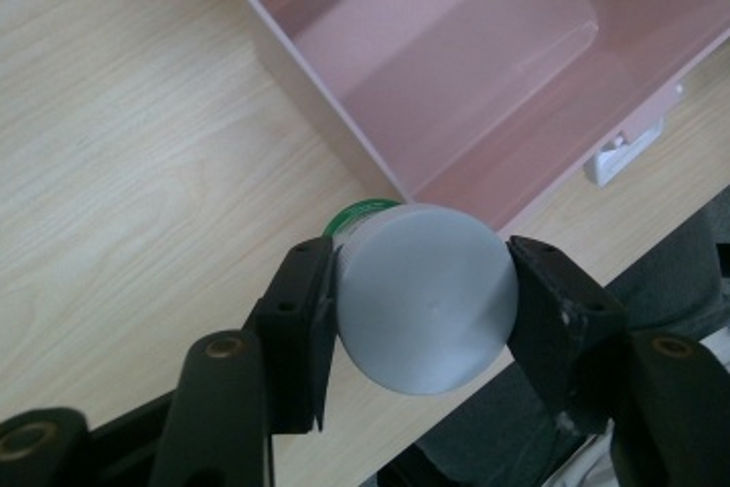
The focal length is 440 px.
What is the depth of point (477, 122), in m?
0.30
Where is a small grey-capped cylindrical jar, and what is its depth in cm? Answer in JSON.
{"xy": [424, 299], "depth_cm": 8.9}
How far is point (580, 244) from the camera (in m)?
0.34
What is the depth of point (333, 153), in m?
0.29
